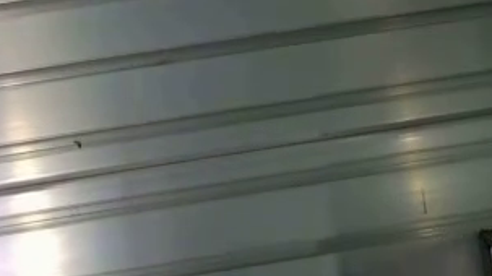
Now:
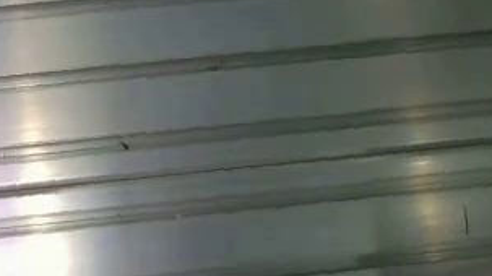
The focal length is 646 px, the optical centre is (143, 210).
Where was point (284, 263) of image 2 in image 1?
[245, 253]
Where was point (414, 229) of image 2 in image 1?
[373, 211]
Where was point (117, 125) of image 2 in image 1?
[70, 124]
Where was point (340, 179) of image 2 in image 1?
[295, 165]
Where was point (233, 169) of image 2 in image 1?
[188, 162]
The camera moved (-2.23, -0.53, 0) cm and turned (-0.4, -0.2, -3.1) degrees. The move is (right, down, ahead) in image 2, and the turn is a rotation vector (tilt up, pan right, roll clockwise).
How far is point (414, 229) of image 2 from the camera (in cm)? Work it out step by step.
Match in image 1: (373, 211)
Lens distortion: small
Without the rotation = (373, 211) rotated by (0.4, 0.2, 3.1) degrees = (375, 219)
Shift in x = 375 - 414 = -39 px
Pixels from centre = 375 - 143 = 232 px
Depth = (focal length × move right - pixels from centre × move ahead) / shift = (646 × (-2.23) - 232 × 0) / (-39) = (-1440.58 - 0) / (-39) = -1440.58 / (-39) = 36.9 cm
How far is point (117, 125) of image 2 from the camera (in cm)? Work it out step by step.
Match in image 1: (70, 124)
Lens distortion: small
Without the rotation = (70, 124) rotated by (0.4, 0.2, 3.1) degrees = (77, 116)
Shift in x = 77 - 117 = -40 px
Pixels from centre = 77 - 143 = -66 px
Depth = (focal length × move right - pixels from centre × move ahead) / shift = (646 × (-2.23) - (-66) × 0) / (-40) = (-1440.58 - 0) / (-40) = -1440.58 / (-40) = 36.0 cm
